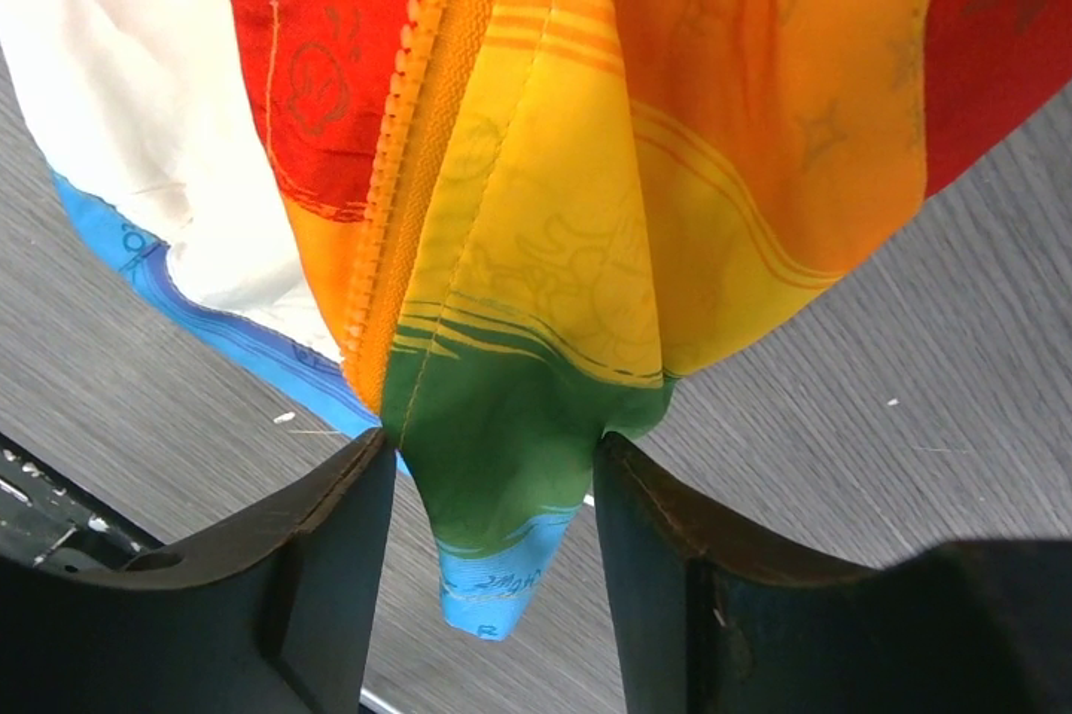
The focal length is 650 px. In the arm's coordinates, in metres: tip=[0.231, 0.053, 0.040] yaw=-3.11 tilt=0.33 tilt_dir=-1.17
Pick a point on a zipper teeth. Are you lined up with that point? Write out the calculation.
Zipper teeth: pixel (390, 167)
Going straight down, the gripper lands at: (490, 442)
Offset right in the image ~ -0.012 m
Offset up in the image ~ 0.068 m
Image right, in the arm's axes = (cos(yaw), sin(yaw)) = (cos(-3.11), sin(-3.11)) = (-1.000, -0.032)
Image up, in the arm's axes = (-sin(yaw), cos(yaw)) = (0.032, -1.000)
Move = offset right * image right + offset up * image up = -0.012 * (-1.000, -0.032) + 0.068 * (0.032, -1.000) = (0.014, -0.068) m
Target = tip + move = (0.231, 0.053) + (0.014, -0.068) = (0.245, -0.015) m
Length of the move = sqrt(0.014**2 + (-0.068)**2) = 0.069 m
Lined up (within 0.02 m)? 0.069 >= 0.02, so no
